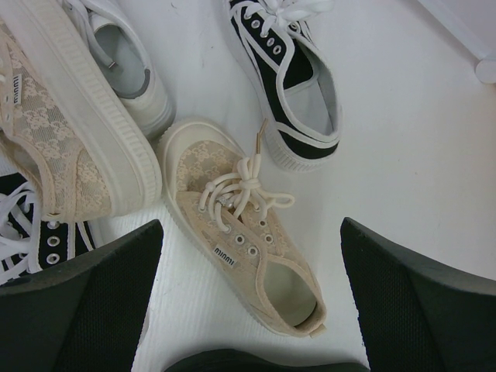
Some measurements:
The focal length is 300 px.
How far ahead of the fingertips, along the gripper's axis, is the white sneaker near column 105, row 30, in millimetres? Approx. 217 mm.
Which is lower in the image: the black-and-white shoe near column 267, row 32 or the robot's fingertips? The robot's fingertips are lower in the image.
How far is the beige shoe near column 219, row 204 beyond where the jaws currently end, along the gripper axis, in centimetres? That'd be 8.6 cm.
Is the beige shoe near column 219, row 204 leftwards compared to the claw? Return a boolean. True
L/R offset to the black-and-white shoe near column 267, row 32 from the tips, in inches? I'd say 0.7 in right.
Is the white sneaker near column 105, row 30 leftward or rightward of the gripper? Left, I think.
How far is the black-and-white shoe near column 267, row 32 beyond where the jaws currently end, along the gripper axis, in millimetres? 219 mm in the pointing direction.
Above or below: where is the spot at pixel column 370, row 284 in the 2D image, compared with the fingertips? In the 2D image, the spot at pixel column 370, row 284 is below the fingertips.
